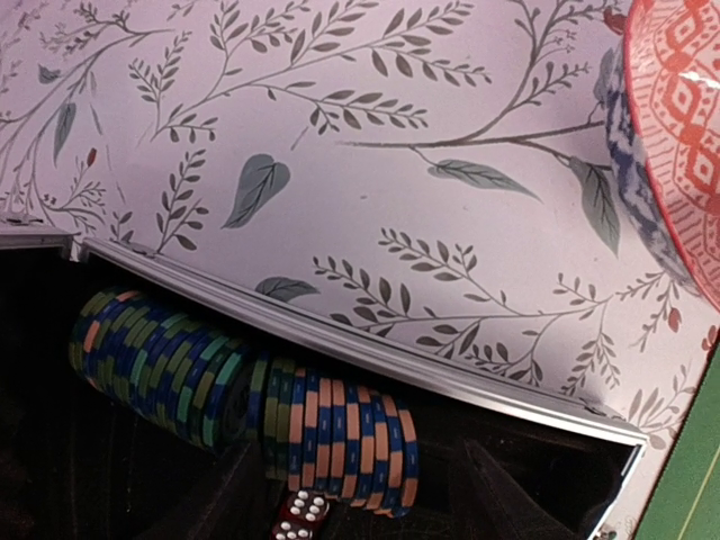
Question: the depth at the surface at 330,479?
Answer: In camera coordinates, the surface at 330,479 has a depth of 0.086 m.

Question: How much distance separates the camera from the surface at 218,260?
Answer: The distance between the lens and the surface at 218,260 is 0.138 m.

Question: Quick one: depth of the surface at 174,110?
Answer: The camera depth at the surface at 174,110 is 0.139 m.

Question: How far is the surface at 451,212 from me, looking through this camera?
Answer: The surface at 451,212 has a depth from the camera of 0.130 m.

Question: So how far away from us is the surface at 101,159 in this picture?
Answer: Measured from the camera, the surface at 101,159 is 0.143 m away.

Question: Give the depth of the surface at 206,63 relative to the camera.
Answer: The surface at 206,63 is at a depth of 0.137 m.

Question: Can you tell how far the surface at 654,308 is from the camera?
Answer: The surface at 654,308 sits 0.122 m from the camera.

